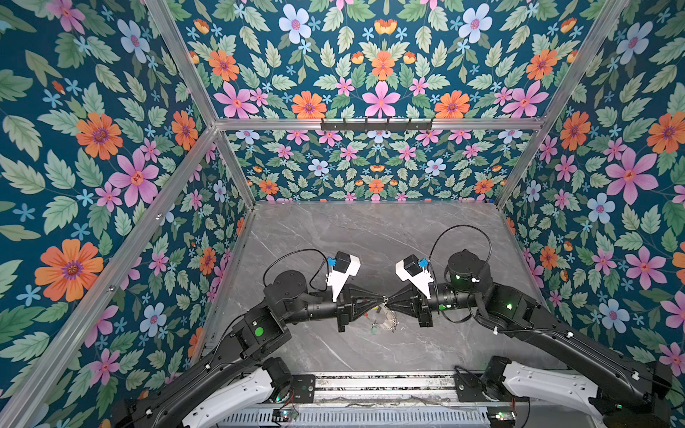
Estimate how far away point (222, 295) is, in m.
0.98
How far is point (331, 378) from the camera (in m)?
0.79
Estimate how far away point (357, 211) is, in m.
1.21
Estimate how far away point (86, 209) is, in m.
0.54
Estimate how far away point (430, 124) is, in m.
0.93
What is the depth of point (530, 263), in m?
1.07
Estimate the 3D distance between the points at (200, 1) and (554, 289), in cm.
141.1
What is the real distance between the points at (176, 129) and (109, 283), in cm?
48.0
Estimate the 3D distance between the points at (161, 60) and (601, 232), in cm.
134.5
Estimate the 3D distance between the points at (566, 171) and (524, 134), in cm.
21.5
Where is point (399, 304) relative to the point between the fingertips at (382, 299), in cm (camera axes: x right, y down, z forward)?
4.1, 2.1, 3.4
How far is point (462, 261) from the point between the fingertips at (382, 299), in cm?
18.3
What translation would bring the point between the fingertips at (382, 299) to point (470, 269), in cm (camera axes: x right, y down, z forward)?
15.4, -7.6, -8.1
